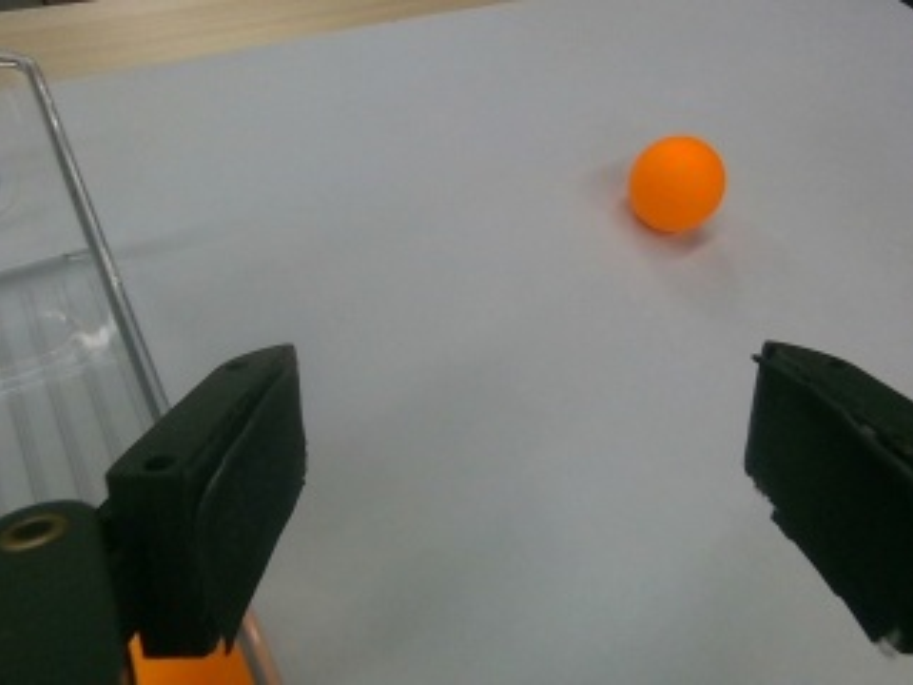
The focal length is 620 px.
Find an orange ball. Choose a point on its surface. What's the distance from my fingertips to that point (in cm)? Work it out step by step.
Where the fingertips would meet: at (518, 383), depth ≈ 11.4 cm
Orange ball: at (680, 186), depth ≈ 25.1 cm
Ahead = object depth - fingertip depth = 25.1 - 11.4 = 13.7 cm
Right of the fingertips ≈ 7.8 cm
Down from the fingertips ≈ -7.1 cm
Straight-line distance = √(ahead² + right² + down²) = √(13.7² + 7.8² + (-7.1)²) = 17.3 cm
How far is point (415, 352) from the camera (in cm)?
21.8
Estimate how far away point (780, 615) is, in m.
0.18
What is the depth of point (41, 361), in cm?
19.3
